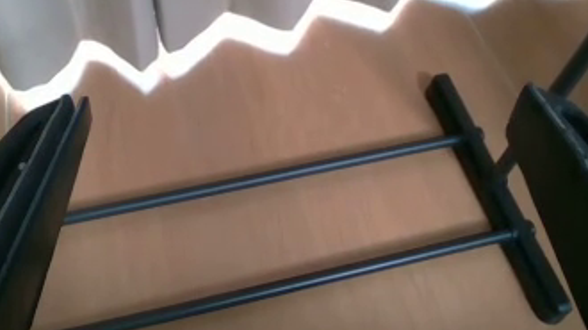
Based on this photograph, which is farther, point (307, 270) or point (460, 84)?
point (460, 84)

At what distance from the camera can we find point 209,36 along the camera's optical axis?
984 millimetres

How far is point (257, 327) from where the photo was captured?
750mm

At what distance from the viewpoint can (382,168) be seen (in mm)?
894

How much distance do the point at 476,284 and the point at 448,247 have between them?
0.197 feet

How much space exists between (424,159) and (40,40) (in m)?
0.612

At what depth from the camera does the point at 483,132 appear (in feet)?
2.980

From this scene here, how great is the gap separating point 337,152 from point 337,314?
0.253m

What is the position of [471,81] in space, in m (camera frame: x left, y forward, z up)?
(-0.297, 1.004, 0.145)

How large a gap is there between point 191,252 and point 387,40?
0.521 metres

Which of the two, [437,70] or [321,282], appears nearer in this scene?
[321,282]

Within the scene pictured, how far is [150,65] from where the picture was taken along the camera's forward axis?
945 mm

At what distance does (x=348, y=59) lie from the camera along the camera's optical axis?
1014 millimetres

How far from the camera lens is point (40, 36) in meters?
0.844

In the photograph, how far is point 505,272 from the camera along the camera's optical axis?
818 millimetres

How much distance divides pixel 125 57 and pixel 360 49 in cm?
40.5

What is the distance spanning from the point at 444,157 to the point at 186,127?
402mm

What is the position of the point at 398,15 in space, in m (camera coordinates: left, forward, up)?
(-0.188, 1.073, 0.278)

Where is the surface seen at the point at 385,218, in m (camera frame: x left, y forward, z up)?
(-0.128, 0.849, -0.073)

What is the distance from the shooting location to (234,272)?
787 millimetres
